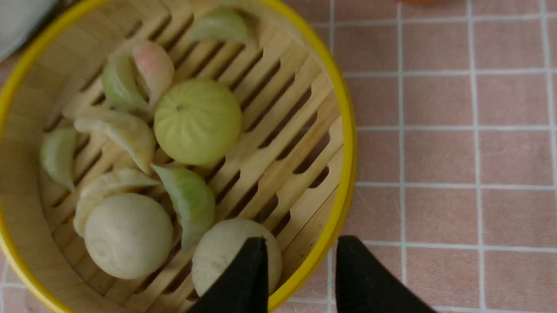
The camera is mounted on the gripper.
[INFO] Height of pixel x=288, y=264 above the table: 3.6 cm.
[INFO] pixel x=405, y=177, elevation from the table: 0.0 cm.
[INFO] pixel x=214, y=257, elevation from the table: 6.1 cm.
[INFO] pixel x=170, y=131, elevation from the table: 5.8 cm.
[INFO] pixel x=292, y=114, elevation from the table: 1.9 cm.
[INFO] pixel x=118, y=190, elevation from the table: 4.8 cm.
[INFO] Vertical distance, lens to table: 27.7 cm.
